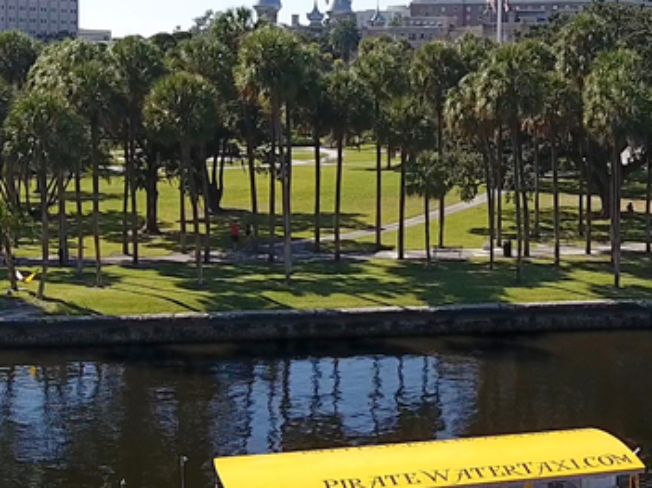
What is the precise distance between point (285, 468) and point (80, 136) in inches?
1555

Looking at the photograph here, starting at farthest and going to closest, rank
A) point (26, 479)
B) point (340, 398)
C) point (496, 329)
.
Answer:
point (496, 329)
point (340, 398)
point (26, 479)

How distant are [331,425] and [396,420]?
7.91ft

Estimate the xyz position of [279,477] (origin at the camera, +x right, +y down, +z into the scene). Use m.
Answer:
(-1.16, 5.92, 38.19)

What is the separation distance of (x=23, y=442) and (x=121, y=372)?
11.4 m

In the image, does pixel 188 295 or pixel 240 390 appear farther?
pixel 188 295

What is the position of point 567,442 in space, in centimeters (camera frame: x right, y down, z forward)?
(662, 547, 4077)

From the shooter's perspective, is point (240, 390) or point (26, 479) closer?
point (26, 479)

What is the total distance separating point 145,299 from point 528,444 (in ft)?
115

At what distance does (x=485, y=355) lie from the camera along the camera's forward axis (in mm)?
65845

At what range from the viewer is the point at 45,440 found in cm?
5223

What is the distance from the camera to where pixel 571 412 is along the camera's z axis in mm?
54889

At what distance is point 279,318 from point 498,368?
11931mm

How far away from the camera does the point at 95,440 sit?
52.0m

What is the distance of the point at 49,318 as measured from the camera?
6928 cm

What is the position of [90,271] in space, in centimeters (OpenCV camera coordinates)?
(-1217, 147, 7993)

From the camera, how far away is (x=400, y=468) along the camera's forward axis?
38.7 metres

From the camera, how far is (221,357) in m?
66.1

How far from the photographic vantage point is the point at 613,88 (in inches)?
2974

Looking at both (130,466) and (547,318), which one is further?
(547,318)

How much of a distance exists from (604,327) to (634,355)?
242 inches

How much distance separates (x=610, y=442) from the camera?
4058cm

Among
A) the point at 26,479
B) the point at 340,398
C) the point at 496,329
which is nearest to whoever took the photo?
the point at 26,479
